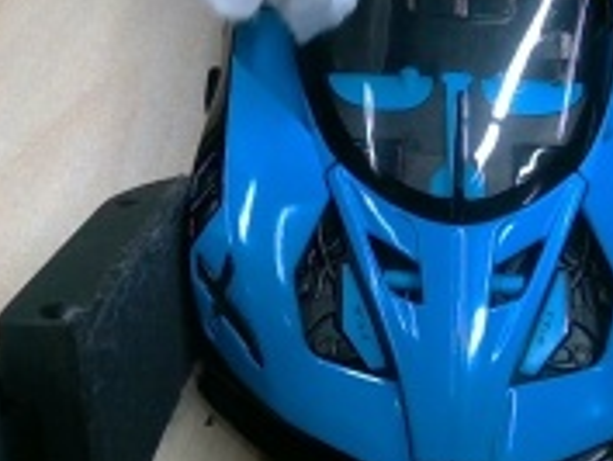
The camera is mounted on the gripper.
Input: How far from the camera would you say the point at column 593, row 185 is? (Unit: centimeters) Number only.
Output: 8.0
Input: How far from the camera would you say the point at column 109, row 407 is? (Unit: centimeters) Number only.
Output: 7.0
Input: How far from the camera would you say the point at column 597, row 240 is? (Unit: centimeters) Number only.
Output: 7.9
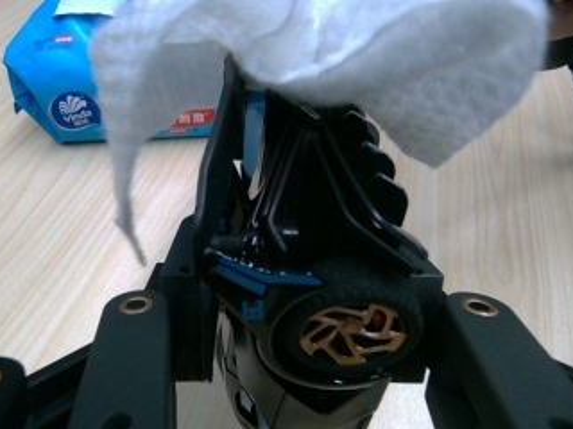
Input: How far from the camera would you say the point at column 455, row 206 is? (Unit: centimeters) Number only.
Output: 25.3
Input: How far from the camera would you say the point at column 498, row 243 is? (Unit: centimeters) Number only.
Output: 23.7
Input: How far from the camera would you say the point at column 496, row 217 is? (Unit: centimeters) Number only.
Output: 25.0
